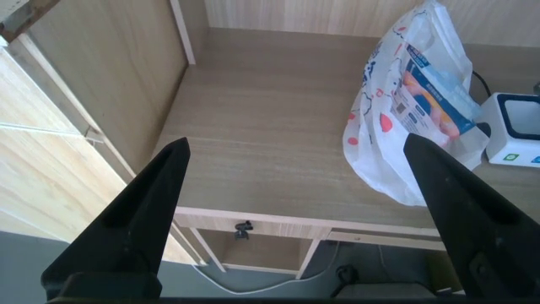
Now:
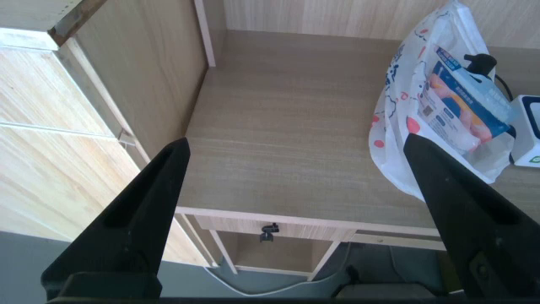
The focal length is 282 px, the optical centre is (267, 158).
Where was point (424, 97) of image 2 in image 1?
[398, 94]
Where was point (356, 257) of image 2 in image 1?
[345, 256]
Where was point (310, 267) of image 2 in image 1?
[297, 265]
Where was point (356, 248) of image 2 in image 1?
[345, 247]
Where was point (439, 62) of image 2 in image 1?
[410, 59]
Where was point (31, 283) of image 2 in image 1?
[19, 281]
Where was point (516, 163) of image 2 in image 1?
[491, 161]
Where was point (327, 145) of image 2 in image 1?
[303, 143]
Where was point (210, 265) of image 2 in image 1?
[198, 263]
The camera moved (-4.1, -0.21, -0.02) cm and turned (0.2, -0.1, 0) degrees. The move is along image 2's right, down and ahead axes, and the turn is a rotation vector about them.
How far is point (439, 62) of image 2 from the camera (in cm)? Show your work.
In image 1: (410, 59)
Lens distortion: small
Corrected for the turn = (410, 59) rotated by (-0.2, 0.1, 0) degrees = (410, 60)
Shift in x = 410 - 439 = -29 px
Pixels from centre = 410 - 267 = 143 px
Depth = (focal length × move right - pixels from centre × move ahead) / shift = (282 × (-4.1) - 143 × (-0.02)) / (-29) = (-1156.2 - (-2.86)) / (-29) = -1153.34 / (-29) = 39.8 cm
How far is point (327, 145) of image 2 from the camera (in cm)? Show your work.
In image 1: (303, 143)
Lens distortion: small
Corrected for the turn = (303, 143) rotated by (-0.2, 0.1, 0) degrees = (303, 144)
Shift in x = 303 - 327 = -24 px
Pixels from centre = 303 - 267 = 36 px
Depth = (focal length × move right - pixels from centre × move ahead) / shift = (282 × (-4.1) - 36 × (-0.02)) / (-24) = (-1156.2 - (-0.72)) / (-24) = -1155.48 / (-24) = 48.1 cm
